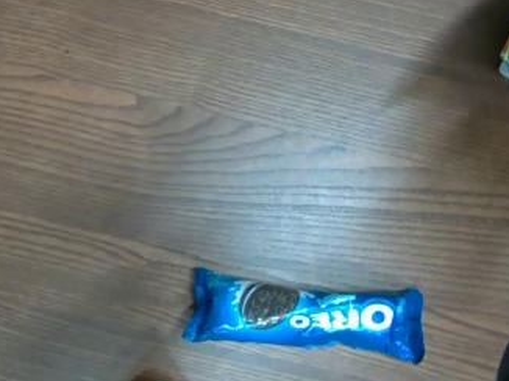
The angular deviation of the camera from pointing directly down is 8 deg.
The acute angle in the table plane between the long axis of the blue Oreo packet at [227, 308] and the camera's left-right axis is 6 deg.
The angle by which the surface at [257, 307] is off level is 18 deg.
